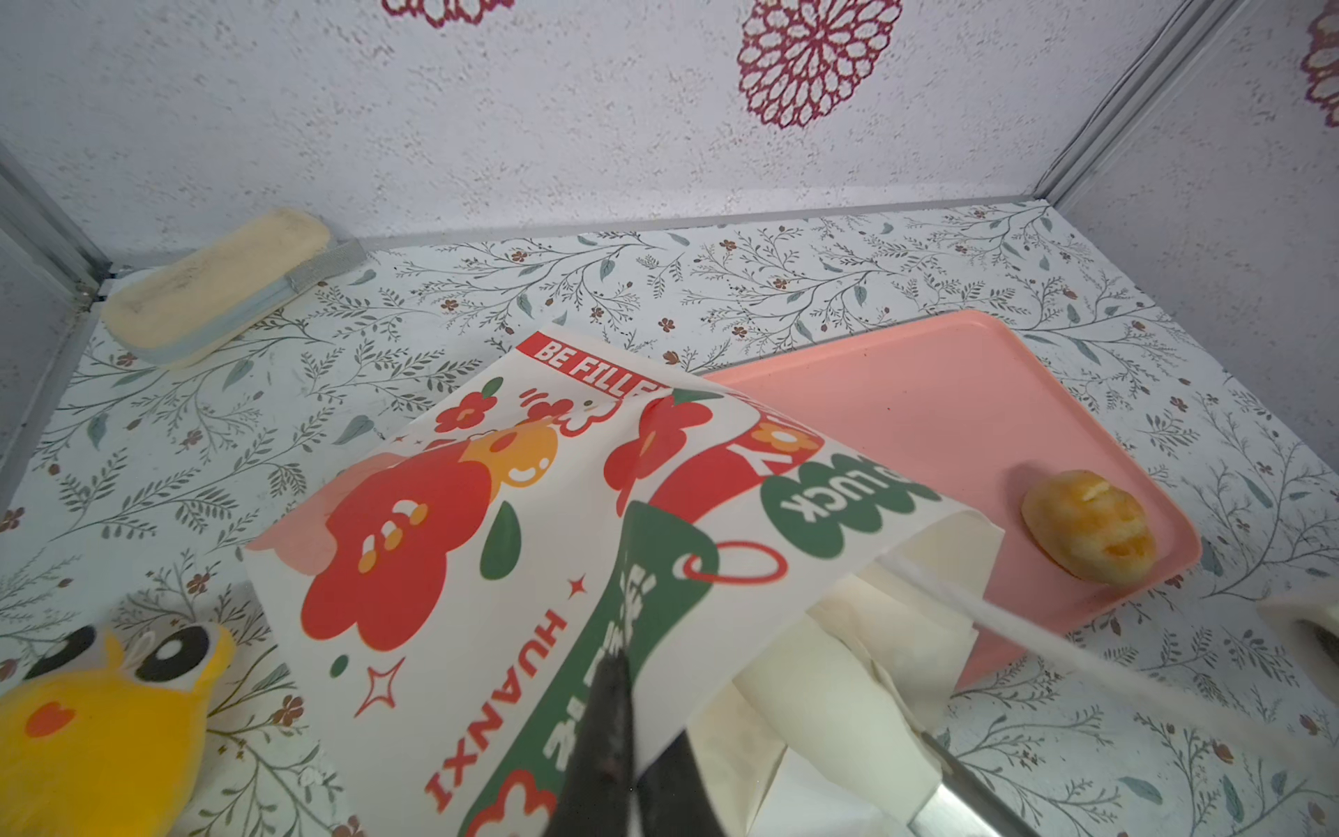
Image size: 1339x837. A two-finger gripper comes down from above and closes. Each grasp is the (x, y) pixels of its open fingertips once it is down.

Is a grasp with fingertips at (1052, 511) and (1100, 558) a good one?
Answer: No

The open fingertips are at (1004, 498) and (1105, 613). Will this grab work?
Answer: No

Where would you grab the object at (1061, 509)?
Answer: [[1032, 479], [1137, 586]]

